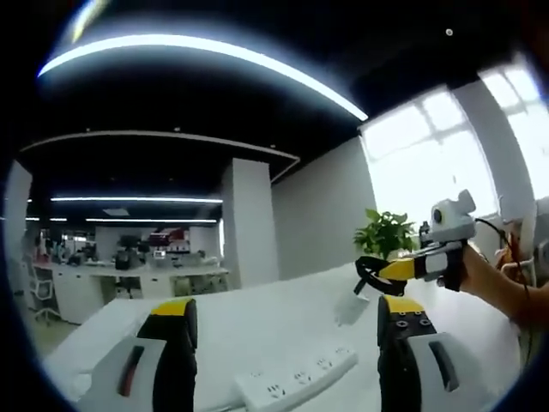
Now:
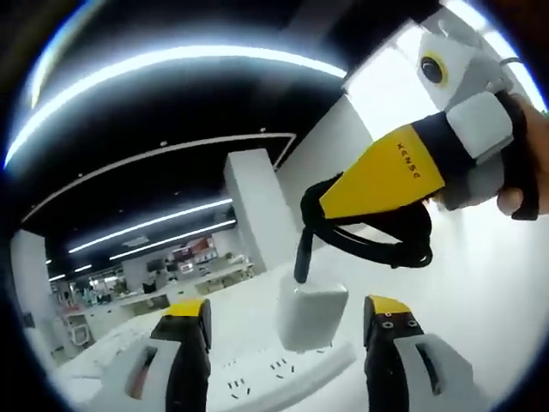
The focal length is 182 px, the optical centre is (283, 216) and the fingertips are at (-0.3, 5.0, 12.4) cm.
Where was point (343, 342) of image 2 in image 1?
[346, 352]
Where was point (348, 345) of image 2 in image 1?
[351, 354]
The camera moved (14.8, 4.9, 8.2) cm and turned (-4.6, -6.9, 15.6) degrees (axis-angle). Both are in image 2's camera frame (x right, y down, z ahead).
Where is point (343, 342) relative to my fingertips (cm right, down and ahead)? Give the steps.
Same point in image 1: (346, 352)
Lens distortion: too large to triangulate
Depth by eye ~ 14.5 cm
Right of the camera ~ 6.1 cm
Down from the camera ~ 12.8 cm
Offset = (right, down, depth) - fingertips = (6.1, 12.8, 14.5) - (-0.3, 5.0, 12.4) = (6.4, 7.8, 2.1) cm
Is that point where the fingertips would close? no
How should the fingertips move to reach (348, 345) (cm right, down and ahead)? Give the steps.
Same point in image 1: (351, 354)
Lens distortion: too large to triangulate
Depth by eye ~ 14.6 cm
Right of the camera ~ 6.8 cm
Down from the camera ~ 13.4 cm
Offset = (right, down, depth) - fingertips = (6.8, 13.4, 14.6) - (-0.3, 5.0, 12.4) = (7.1, 8.4, 2.2) cm
Is that point where the fingertips would close? no
